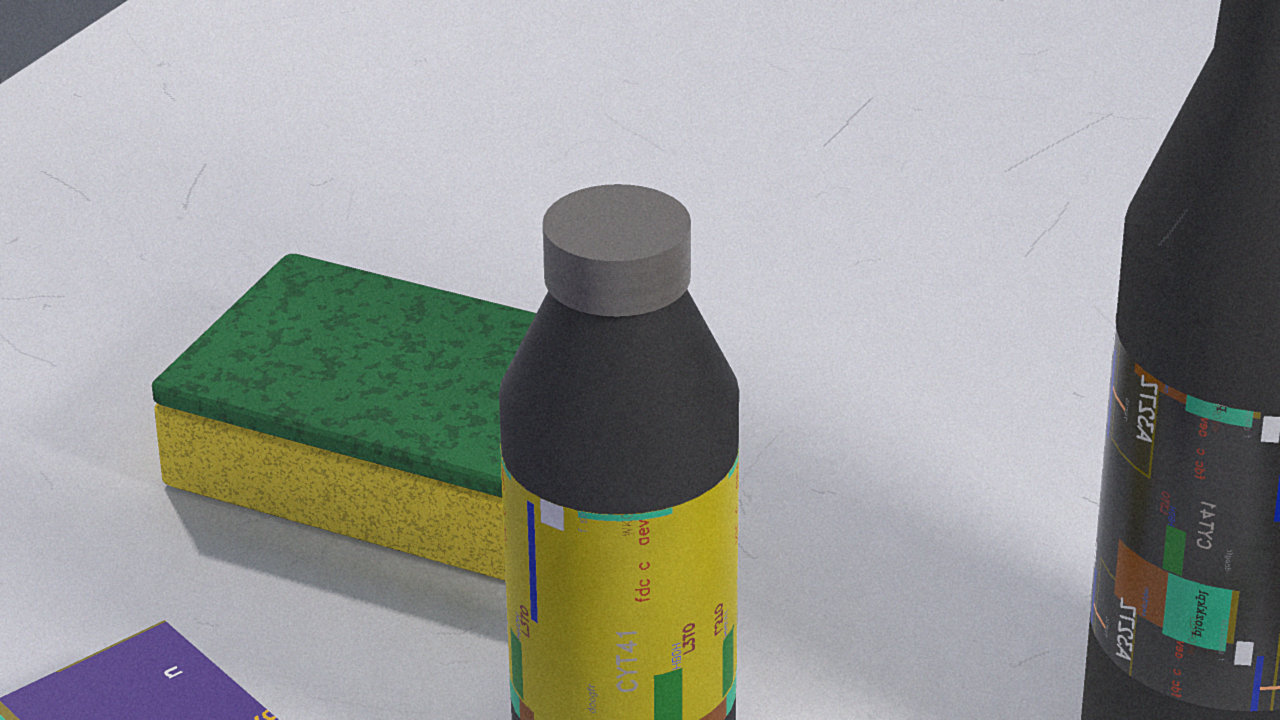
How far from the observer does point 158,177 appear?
938 mm

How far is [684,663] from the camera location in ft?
2.264

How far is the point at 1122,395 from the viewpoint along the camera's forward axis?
0.656 meters

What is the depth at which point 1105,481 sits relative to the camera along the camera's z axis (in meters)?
0.675

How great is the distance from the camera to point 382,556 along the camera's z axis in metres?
0.786

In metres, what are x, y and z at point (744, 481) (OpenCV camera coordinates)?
(0.026, 0.030, 0.811)

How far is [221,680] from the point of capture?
0.715 meters

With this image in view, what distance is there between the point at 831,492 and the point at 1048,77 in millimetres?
227

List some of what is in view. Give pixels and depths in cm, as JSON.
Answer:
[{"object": "bottle", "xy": [620, 476], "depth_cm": 65.8}]

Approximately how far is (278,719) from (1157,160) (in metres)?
0.225

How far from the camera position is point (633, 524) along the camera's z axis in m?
0.665

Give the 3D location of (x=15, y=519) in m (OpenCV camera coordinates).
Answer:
(-0.154, 0.039, 0.800)

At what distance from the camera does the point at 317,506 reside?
0.789 metres

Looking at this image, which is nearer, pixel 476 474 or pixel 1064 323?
pixel 476 474

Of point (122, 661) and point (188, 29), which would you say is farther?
point (188, 29)

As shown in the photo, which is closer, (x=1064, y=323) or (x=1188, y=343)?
(x=1188, y=343)

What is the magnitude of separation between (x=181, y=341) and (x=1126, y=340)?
308mm

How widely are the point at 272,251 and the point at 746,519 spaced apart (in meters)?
0.181
